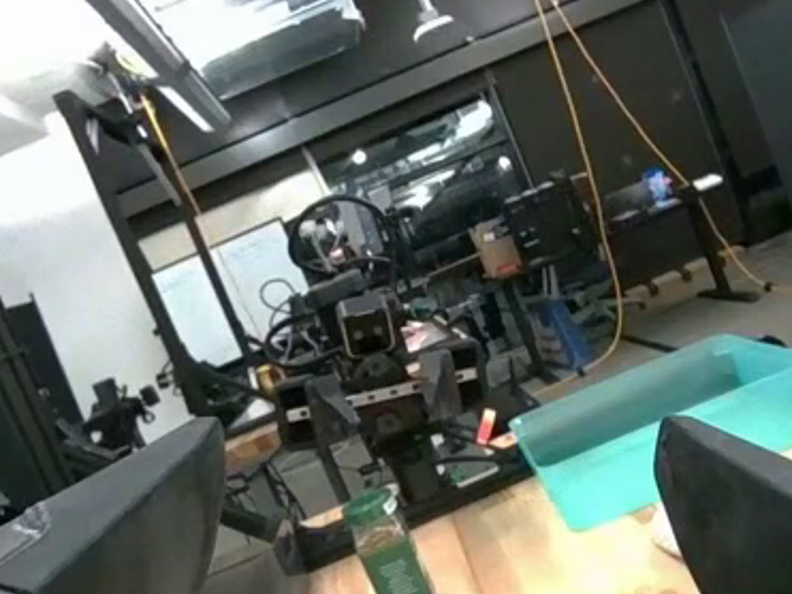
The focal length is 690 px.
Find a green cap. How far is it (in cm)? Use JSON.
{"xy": [374, 503], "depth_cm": 55.7}
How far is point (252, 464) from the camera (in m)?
2.025
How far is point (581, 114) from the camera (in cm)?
465.9
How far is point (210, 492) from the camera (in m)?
0.098
